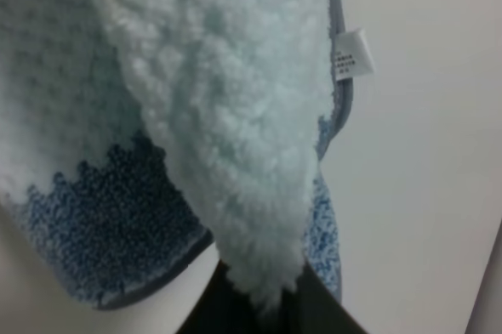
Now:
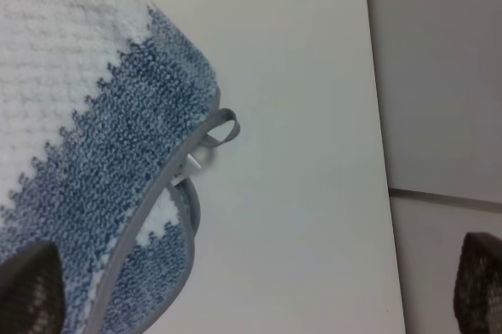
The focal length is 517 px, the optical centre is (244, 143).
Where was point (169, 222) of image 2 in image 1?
[323, 116]
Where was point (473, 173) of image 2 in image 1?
out of view
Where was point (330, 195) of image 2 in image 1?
[465, 149]
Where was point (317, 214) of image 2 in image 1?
[445, 164]
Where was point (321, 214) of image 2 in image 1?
[448, 165]
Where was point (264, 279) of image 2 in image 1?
[371, 206]
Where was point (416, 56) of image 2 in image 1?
out of view
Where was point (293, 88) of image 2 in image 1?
[479, 24]
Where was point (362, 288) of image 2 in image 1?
[453, 251]
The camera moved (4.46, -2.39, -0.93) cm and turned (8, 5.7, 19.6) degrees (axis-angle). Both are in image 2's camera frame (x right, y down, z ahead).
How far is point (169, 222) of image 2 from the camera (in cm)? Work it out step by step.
In image 1: (323, 116)
Lens distortion: small
Corrected for the turn = (323, 116) rotated by (-8, -5.7, -19.6) degrees = (271, 171)
Parallax in x = 271 - 169 = 102 px
Pixels from centre = 271 - 244 = 27 px
Depth = (focal length · move right - pixels from centre · move ahead) / parallax = (517 · 4.46 - 27 · (-0.93)) / 102 = (2305.82 - (-25.11)) / 102 = 2330.93 / 102 = 22.9 cm
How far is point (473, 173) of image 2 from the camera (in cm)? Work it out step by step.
In image 1: out of view, so can't triangulate
Depth ≈ 28.9 cm
